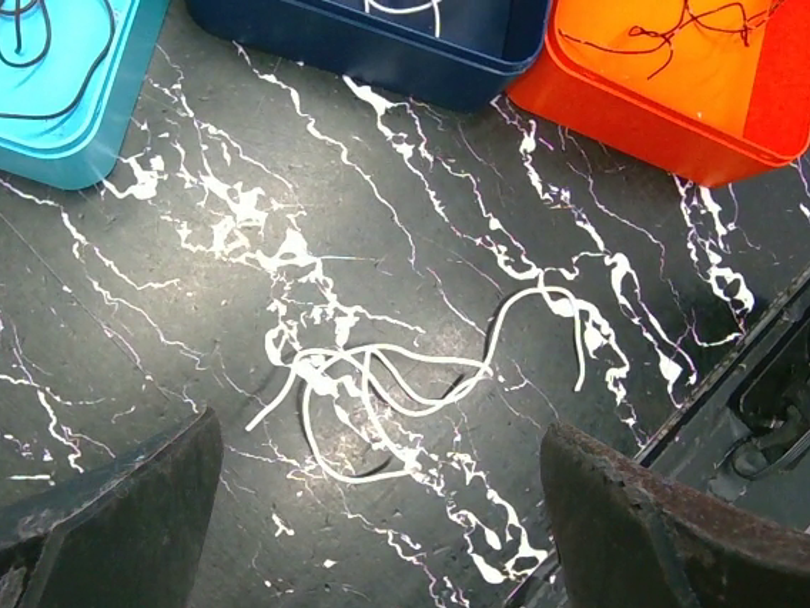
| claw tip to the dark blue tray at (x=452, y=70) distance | 10 inches |
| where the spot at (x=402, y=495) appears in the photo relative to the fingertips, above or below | below |
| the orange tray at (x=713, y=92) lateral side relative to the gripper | right |
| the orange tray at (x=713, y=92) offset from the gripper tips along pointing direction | 13 inches |
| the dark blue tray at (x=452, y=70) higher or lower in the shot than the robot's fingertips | higher |
